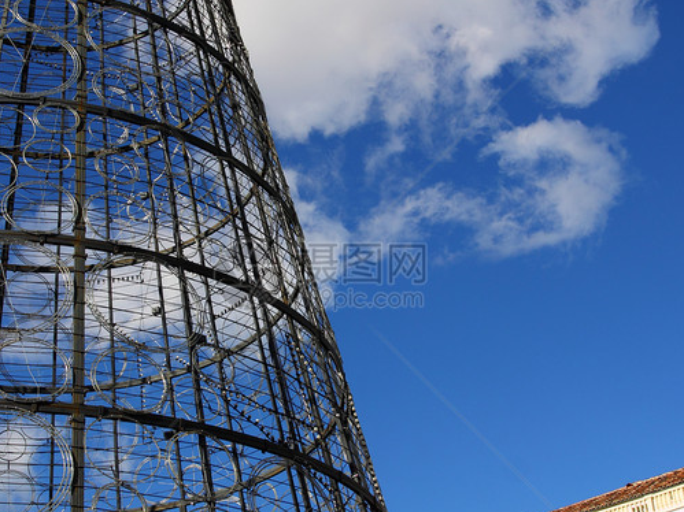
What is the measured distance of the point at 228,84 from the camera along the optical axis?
20108 millimetres

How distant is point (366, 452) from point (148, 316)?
4.72 metres

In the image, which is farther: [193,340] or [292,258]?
[292,258]

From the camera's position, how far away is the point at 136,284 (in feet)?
55.4

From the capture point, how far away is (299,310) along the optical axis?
18614 mm

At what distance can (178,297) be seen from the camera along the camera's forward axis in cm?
1688

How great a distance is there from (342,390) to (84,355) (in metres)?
5.74

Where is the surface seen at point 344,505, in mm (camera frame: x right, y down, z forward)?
(40, 3829, 16118)

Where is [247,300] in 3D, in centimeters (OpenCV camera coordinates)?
(-151, 71, 1679)

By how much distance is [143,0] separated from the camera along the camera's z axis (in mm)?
19732

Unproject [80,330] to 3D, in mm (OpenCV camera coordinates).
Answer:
(-3425, 978, 13753)

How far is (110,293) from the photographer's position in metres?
16.1

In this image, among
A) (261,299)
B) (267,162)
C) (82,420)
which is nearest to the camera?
(82,420)

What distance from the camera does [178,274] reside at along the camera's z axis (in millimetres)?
15561

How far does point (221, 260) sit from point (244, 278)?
47 cm

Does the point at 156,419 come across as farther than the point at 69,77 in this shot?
No

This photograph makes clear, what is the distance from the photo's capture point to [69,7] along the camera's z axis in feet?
61.2

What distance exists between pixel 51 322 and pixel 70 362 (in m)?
1.38

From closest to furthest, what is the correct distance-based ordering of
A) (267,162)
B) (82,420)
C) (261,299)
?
(82,420), (261,299), (267,162)

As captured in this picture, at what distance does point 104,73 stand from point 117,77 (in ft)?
2.43

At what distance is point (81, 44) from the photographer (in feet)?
61.0

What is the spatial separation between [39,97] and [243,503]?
7.13 metres

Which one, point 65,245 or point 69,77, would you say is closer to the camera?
point 65,245
